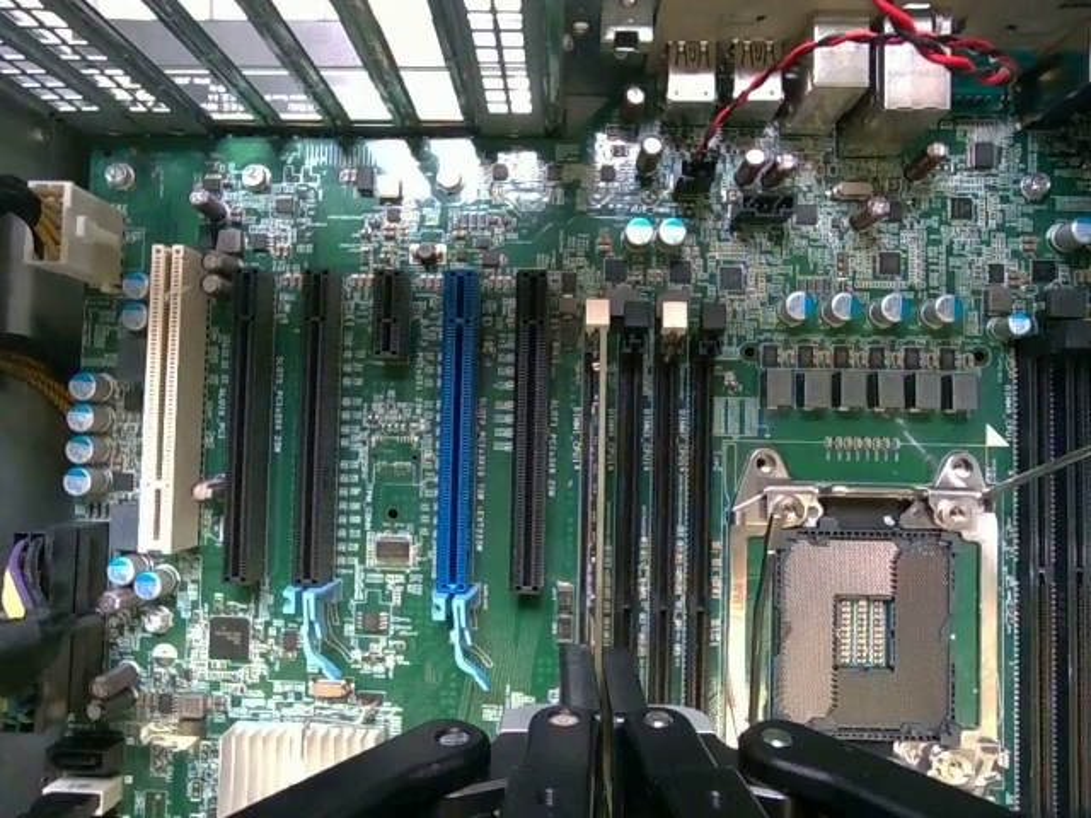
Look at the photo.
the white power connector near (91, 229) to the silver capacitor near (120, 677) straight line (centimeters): 12.7
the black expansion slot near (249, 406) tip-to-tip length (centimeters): 9.0
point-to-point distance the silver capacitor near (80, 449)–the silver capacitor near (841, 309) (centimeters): 22.0
